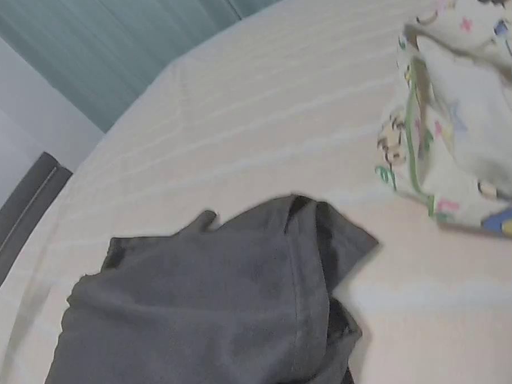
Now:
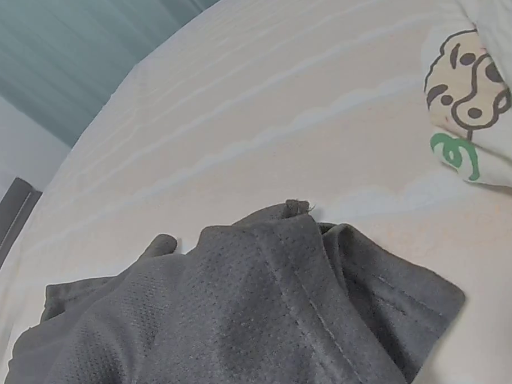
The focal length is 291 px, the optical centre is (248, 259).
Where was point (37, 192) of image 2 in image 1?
[64, 168]
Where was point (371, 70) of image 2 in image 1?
[361, 114]
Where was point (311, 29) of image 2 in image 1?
[330, 69]
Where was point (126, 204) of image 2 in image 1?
[174, 186]
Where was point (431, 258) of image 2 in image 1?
[364, 229]
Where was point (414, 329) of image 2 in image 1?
[347, 254]
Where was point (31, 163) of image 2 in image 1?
[60, 139]
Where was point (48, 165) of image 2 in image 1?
[79, 143]
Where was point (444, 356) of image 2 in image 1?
[362, 276]
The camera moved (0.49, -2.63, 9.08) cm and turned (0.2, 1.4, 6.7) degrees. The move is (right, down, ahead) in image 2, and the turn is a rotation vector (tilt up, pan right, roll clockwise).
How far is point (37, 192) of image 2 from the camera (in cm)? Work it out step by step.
Same point in image 1: (64, 168)
Lens distortion: too large to triangulate
Depth by eye ~ 188.5 cm
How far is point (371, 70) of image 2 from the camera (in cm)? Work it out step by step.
Same point in image 1: (361, 114)
Lens distortion: too large to triangulate
Depth by eye ~ 15.2 cm
